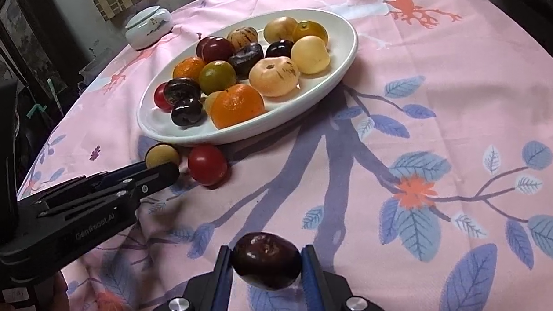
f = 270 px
Input: How do the white jar @ 150,23 and the white plate @ 343,31 compare, which is closer to the camera?
Output: white plate
Input: Before I do anything, I need to know how wide the dark fruit @ 265,260 is. [cm] Leave out the unit.
Output: 3.0
